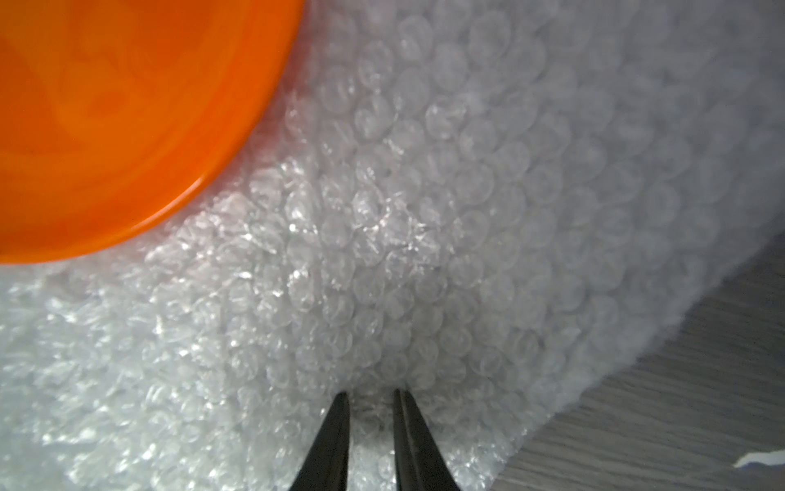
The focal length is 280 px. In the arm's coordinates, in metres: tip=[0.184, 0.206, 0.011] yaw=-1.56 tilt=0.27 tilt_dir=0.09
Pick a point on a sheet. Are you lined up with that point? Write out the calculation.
Sheet: pixel (424, 213)
Spot straight below the gripper: (385, 403)
Gap right in the picture ≈ 0.012 m
Gap up in the picture ≈ 0.061 m
Picture right, in the arm's axes = (cos(yaw), sin(yaw)) = (cos(-1.56), sin(-1.56)) = (0.011, -1.000)
Picture up, in the arm's axes = (-sin(yaw), cos(yaw)) = (1.000, 0.011)
Move = gap right × picture right + gap up × picture up = 0.012 × (0.011, -1.000) + 0.061 × (1.000, 0.011) = (0.061, -0.011) m
Target = tip + move = (0.184, 0.206) + (0.061, -0.011) = (0.245, 0.195) m
Length of the move = √(0.061² + (-0.011)²) = 0.062 m
Lined up (within 0.02 m)? 0.062 ≥ 0.02, so no
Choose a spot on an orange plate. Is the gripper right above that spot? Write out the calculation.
Orange plate: pixel (106, 118)
Spot straight below the gripper: (385, 403)
Gap right in the picture ≈ -0.072 m
Gap up in the picture ≈ 0.085 m
Picture right, in the arm's axes = (cos(yaw), sin(yaw)) = (cos(-1.56), sin(-1.56)) = (0.011, -1.000)
Picture up, in the arm's axes = (-sin(yaw), cos(yaw)) = (1.000, 0.011)
Move = gap right × picture right + gap up × picture up = -0.072 × (0.011, -1.000) + 0.085 × (1.000, 0.011) = (0.084, 0.073) m
Target = tip + move = (0.184, 0.206) + (0.084, 0.073) = (0.268, 0.279) m
Length of the move = √(0.084² + 0.073²) = 0.111 m
Lined up (within 0.02 m)? 0.111 ≥ 0.02, so no
